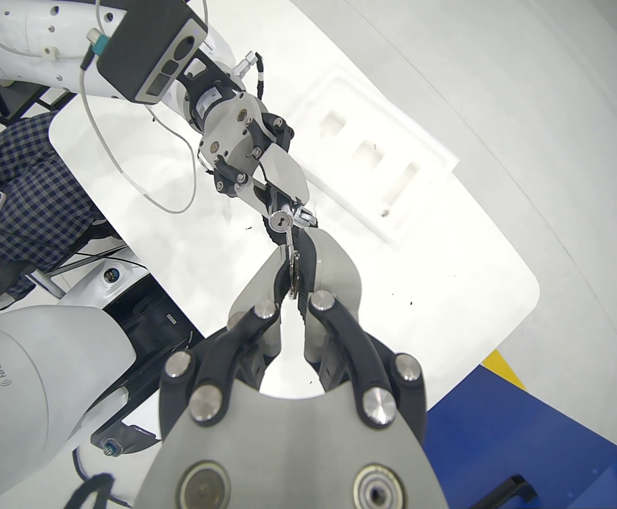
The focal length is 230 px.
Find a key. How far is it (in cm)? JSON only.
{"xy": [291, 261], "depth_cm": 11.5}
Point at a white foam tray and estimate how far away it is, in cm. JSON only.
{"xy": [380, 158], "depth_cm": 44.2}
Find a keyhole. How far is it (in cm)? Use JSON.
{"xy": [281, 221], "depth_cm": 18.1}
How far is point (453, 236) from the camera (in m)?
0.471
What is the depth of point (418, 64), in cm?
112.1
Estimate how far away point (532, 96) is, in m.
1.105
